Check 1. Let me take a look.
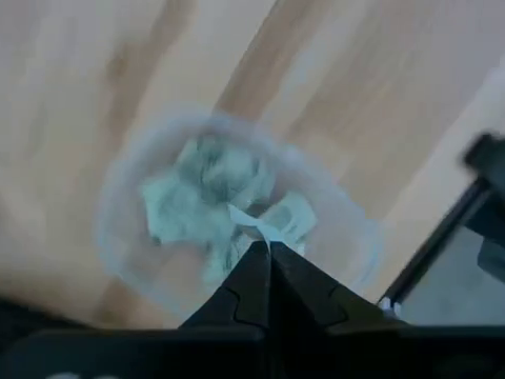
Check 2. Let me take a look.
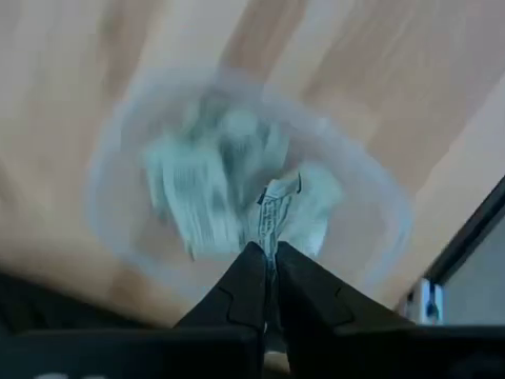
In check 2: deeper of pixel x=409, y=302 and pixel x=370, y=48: pixel x=409, y=302
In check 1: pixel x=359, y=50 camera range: 19.4 cm
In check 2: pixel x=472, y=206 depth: 21.5 cm
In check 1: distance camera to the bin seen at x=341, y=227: 23.1 cm
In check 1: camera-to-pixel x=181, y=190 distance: 19.4 cm
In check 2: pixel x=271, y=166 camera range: 18.5 cm
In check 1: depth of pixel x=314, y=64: 19.1 cm
